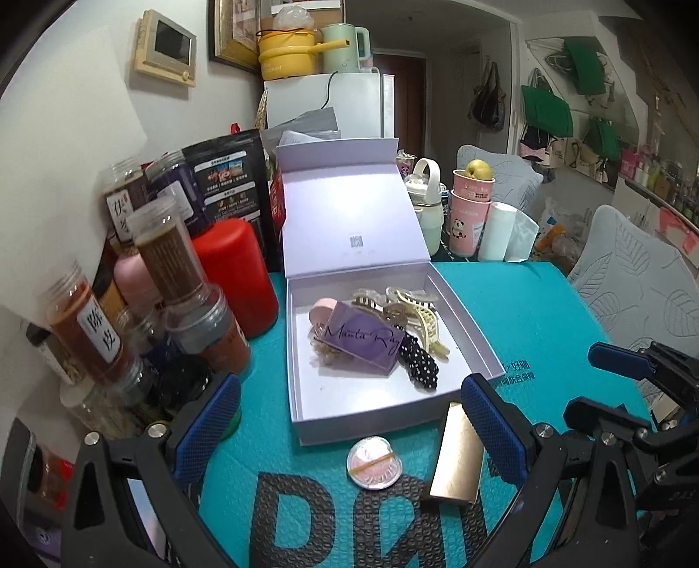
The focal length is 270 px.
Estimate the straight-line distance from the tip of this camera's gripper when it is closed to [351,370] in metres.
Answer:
0.201

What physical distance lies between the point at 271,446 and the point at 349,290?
25.3 cm

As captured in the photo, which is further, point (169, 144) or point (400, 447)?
point (169, 144)

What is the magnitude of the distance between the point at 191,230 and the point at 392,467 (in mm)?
360

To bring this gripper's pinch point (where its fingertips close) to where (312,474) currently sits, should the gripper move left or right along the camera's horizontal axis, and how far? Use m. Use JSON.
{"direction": "left", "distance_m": 0.035}

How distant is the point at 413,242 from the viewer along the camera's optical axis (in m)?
0.416

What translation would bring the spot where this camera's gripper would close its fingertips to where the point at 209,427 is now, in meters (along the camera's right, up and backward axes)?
(-0.047, -0.010, 0.056)

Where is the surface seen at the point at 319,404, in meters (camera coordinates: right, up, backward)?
(-0.032, -0.123, -0.286)

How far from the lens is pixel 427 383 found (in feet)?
0.949

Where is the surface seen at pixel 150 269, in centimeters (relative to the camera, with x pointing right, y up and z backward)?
(-19.9, 2.7, -21.7)

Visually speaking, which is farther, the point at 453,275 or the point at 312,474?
the point at 453,275

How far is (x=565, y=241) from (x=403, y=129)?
9.114 ft

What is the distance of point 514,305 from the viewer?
40.1cm

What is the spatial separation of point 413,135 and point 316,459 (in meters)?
4.085

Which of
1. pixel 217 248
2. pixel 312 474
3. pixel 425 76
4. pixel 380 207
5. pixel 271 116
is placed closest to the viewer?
pixel 312 474

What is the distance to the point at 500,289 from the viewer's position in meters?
0.433

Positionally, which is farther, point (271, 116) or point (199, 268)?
point (271, 116)

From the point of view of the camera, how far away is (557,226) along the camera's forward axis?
1557 mm

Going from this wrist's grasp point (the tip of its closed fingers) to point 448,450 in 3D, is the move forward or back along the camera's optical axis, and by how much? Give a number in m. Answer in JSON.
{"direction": "forward", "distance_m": 0.073}

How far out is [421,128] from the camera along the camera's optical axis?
3.245 meters

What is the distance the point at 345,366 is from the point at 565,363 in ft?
1.097

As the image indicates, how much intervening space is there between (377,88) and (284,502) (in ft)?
3.926

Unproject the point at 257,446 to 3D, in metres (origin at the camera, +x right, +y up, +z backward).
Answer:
(-0.098, -0.163, -0.246)

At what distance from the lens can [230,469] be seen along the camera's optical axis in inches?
8.73

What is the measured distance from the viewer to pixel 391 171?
47.0cm

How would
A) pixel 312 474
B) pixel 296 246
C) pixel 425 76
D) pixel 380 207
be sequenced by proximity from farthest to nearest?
pixel 425 76 → pixel 380 207 → pixel 296 246 → pixel 312 474

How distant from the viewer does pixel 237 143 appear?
1.135ft
